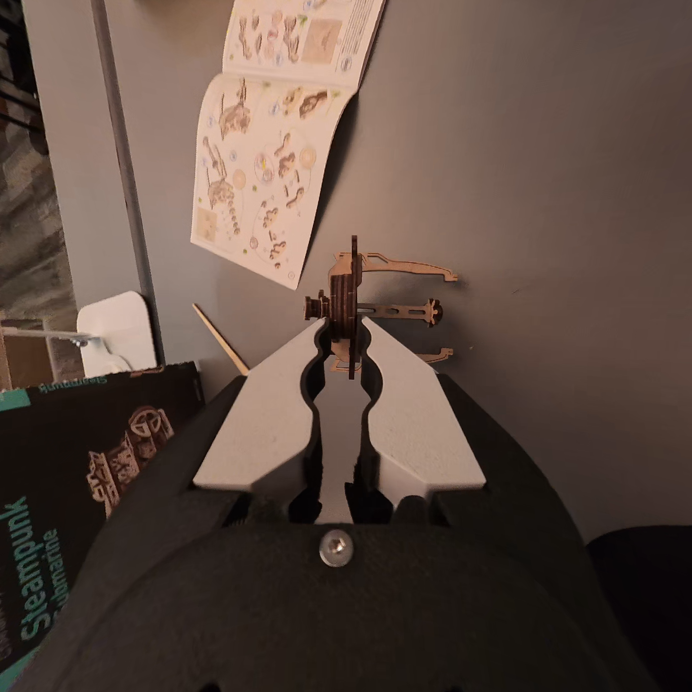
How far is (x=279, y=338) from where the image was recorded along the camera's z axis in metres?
0.263

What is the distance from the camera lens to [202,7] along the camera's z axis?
260 millimetres

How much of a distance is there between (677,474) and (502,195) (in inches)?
7.16

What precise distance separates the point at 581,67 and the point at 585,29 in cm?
1.8

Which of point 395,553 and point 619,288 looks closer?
point 395,553

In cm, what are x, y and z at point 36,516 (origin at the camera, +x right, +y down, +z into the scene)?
(-20.0, 11.1, 18.8)

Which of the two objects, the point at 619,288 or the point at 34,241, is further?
the point at 34,241

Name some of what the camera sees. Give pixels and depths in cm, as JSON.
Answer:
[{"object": "wooden model", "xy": [346, 296], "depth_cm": 14.2}, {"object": "grey table", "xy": [524, 187], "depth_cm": 17.2}]

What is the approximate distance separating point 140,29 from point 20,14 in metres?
2.804

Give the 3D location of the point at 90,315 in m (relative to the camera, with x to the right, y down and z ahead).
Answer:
(-0.343, -0.041, 0.390)

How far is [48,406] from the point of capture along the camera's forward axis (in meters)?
0.202

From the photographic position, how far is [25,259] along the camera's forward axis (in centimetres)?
205.8

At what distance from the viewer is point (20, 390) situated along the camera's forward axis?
0.191 metres

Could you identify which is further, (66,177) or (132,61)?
(66,177)

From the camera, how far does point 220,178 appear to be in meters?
0.262

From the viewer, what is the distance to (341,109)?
0.669 feet

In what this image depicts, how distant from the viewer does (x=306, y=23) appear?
0.216 metres

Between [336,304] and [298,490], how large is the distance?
0.090 metres
